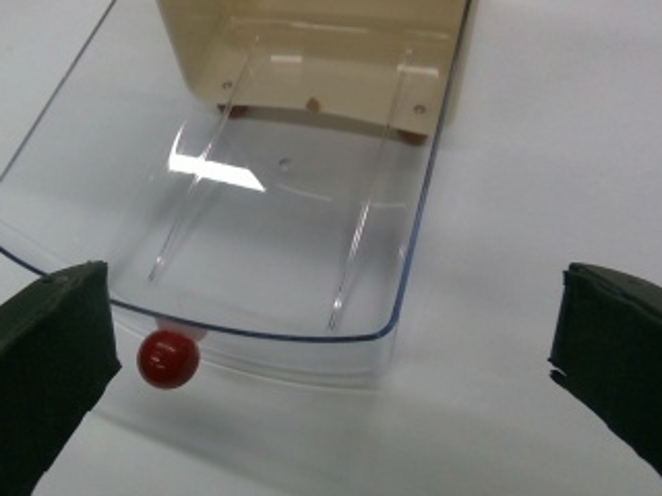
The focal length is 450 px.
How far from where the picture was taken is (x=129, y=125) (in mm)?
238

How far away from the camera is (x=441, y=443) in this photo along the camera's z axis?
0.141 m

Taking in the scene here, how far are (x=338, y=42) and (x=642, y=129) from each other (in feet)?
0.510

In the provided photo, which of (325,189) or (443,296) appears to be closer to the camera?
(443,296)

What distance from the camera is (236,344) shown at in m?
0.162

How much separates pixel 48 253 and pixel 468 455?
0.612 feet

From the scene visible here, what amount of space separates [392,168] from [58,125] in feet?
0.618

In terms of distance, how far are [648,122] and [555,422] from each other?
14.9 cm

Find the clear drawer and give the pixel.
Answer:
(272, 207)

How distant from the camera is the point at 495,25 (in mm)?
264

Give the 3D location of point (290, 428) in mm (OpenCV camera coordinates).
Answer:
(-13, 59, 145)

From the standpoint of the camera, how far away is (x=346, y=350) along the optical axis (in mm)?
159

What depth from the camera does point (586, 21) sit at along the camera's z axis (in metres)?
0.260

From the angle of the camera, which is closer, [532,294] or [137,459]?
[137,459]

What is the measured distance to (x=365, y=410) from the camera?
0.484 ft

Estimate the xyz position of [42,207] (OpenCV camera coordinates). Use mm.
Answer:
(-141, -20, 207)

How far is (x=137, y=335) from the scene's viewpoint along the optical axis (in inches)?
6.54

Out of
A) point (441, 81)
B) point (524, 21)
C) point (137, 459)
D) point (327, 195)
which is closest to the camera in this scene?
point (137, 459)
